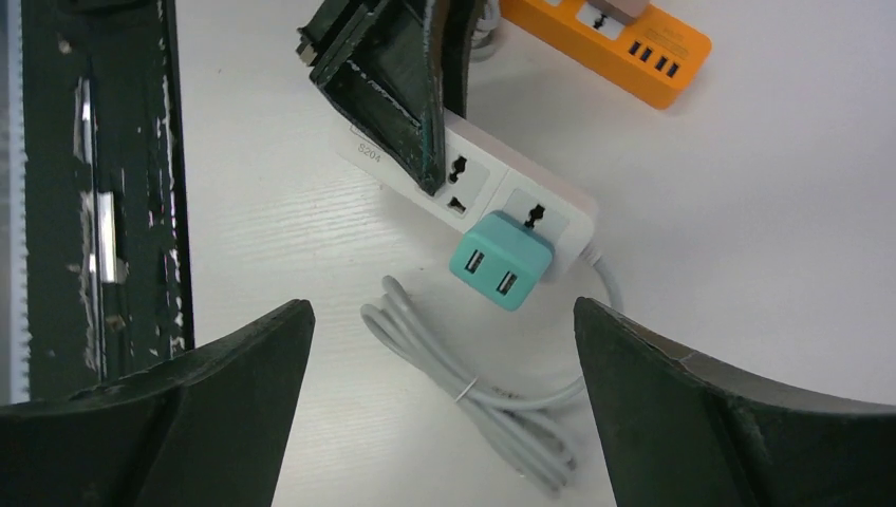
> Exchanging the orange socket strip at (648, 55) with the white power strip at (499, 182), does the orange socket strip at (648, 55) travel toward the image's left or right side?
Left
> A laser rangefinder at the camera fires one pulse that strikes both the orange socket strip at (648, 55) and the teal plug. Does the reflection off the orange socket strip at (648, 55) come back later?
Yes
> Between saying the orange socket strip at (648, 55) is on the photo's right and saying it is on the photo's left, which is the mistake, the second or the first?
The second
